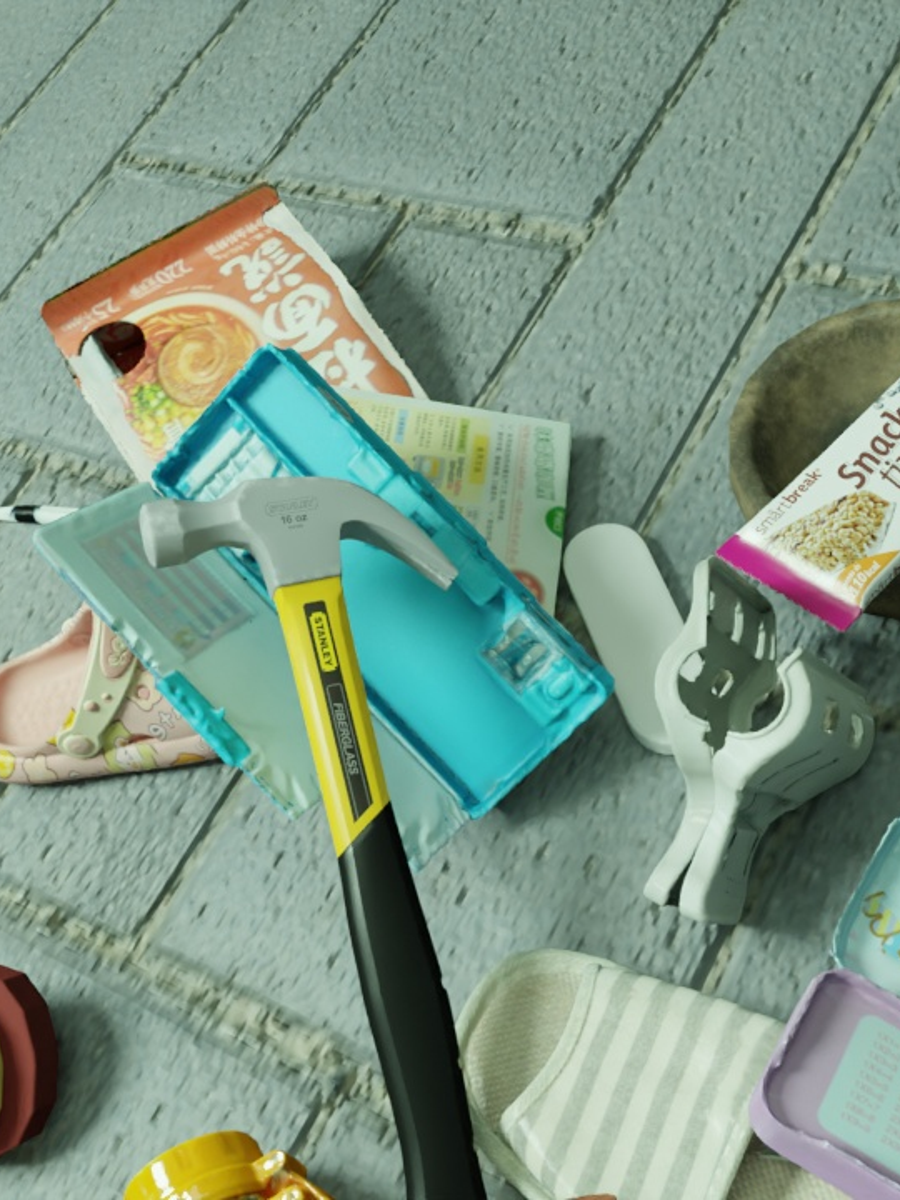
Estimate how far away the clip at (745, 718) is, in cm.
63.3
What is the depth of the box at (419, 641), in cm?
70.2
